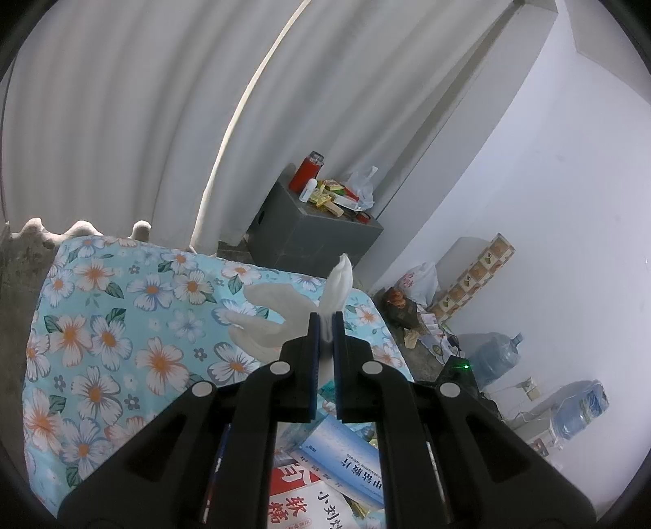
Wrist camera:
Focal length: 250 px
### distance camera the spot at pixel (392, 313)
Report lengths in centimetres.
135.4 centimetres

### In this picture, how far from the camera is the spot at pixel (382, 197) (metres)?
1.469 metres

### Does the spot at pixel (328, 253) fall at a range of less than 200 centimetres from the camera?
Yes

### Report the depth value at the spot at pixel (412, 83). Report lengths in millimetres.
1001 millimetres

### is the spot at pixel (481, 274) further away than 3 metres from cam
No

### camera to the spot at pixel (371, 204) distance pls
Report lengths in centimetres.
134.1 centimetres

